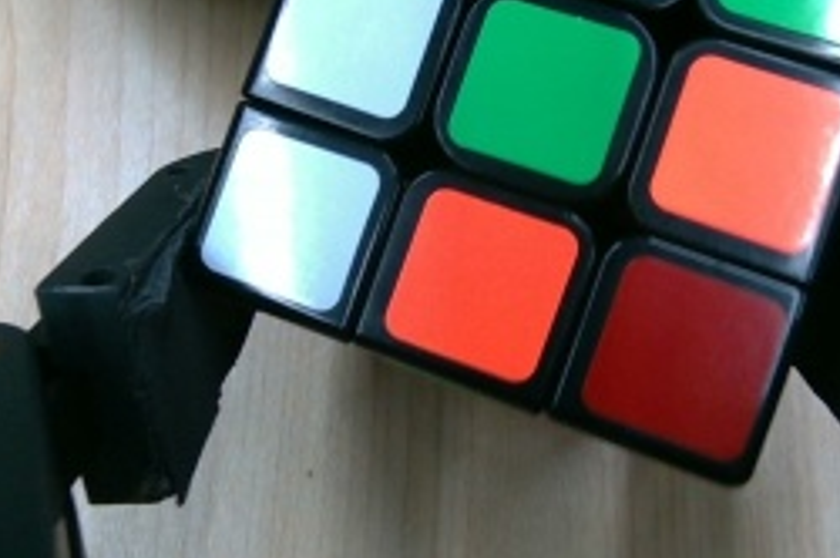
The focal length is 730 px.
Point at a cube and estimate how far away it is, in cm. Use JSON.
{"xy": [552, 95], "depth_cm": 6.2}
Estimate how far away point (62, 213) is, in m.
0.130
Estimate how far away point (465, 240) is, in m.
0.062
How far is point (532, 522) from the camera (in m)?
0.111
